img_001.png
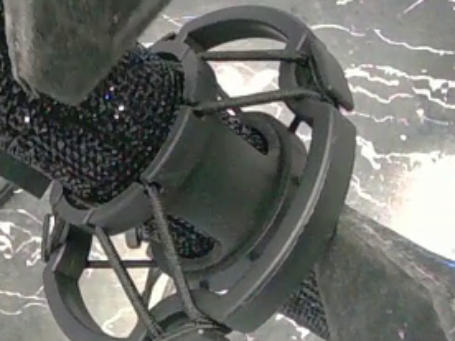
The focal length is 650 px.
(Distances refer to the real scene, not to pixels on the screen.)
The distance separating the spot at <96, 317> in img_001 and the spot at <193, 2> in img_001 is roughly 0.288 m.
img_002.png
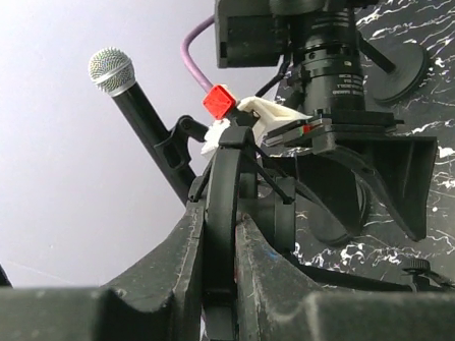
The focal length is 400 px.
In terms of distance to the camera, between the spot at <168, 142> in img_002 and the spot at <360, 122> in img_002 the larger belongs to the spot at <168, 142> in img_002.
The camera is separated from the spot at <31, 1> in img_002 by 0.710 m.
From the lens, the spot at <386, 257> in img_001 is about 0.111 m away.
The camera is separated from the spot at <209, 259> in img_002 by 0.122 m.
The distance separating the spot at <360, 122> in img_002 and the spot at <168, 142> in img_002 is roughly 0.260 m.
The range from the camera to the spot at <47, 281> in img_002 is 0.681 m.
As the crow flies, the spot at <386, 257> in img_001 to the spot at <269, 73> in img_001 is 0.461 m.
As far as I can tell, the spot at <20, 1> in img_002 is 0.701 m from the camera.
